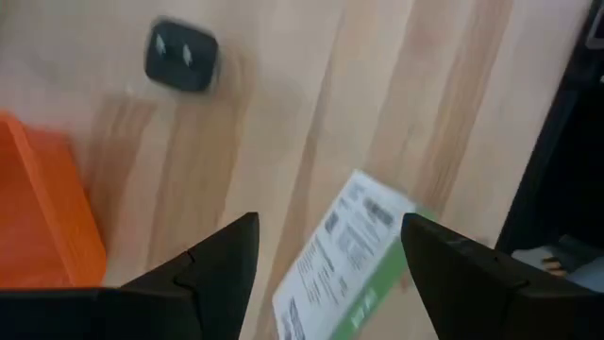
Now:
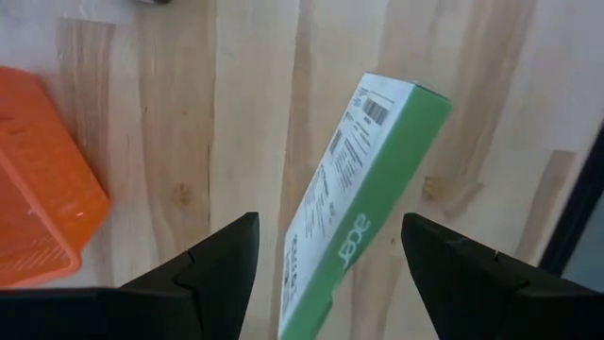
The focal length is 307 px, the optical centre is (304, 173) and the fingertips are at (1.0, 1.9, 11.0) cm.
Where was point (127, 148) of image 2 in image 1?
[139, 211]
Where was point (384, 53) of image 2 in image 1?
[371, 155]
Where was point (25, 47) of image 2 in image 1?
[64, 113]
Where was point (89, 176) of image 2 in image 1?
[94, 229]
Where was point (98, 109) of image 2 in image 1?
[119, 174]
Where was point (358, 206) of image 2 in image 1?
[370, 284]
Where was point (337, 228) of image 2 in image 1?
[352, 300]
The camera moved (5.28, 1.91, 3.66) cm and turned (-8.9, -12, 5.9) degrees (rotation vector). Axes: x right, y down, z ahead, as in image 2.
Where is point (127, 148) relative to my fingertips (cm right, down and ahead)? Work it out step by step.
Same point in image 1: (139, 211)
Lens distortion: small
With the camera's turn undone = (139, 211) rotated by (8.9, 12, -5.9) degrees = (218, 174)
Shift in x = 218 − 127 = 91 px
Pixels from centre = 218 − 304 = -86 px
Depth = (focal length × move right − pixels from centre × move ahead) / shift = (307 × 5.28 − (-86) × 3.66) / 91 = (1620.96 − (-314.76)) / 91 = 1935.72 / 91 = 21.3 cm
Right of the camera = (x − centre x) × depth / focal length = (127 − 304) × 21.3 / 307 = -12.3 cm
Down from the camera = (y − centre y) × depth / focal length = (148 − 173) × 21.3 / 307 = -1.7 cm
Offset = (right, down, depth) − fingertips = (-12.3, -1.7, 21.3) − (1.0, 1.9, 11.0) = (-13.3, -3.6, 10.3) cm
If I closed now, would that point be between the fingertips? no
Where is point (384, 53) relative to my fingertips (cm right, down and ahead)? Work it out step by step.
Same point in image 1: (371, 155)
Lens distortion: small
With the camera's turn undone = (371, 155) rotated by (8.9, 12, -5.9) degrees = (440, 92)
Shift in x = 440 − 384 = 56 px
Pixels from centre = 440 − 304 = 136 px
Depth = (focal length × move right − pixels from centre × move ahead) / shift = (307 × 5.28 − 136 × 3.66) / 56 = (1620.96 − 497.76) / 56 = 1123.2 / 56 = 20.1 cm
Right of the camera = (x − centre x) × depth / focal length = (384 − 304) × 20.1 / 307 = 5.2 cm
Down from the camera = (y − centre y) × depth / focal length = (53 − 173) × 20.1 / 307 = -7.9 cm
Offset = (right, down, depth) − fingertips = (5.2, -7.9, 20.1) − (1.0, 1.9, 11.0) = (4.2, -9.8, 9.1) cm
If I closed now, would that point be between the fingertips? no
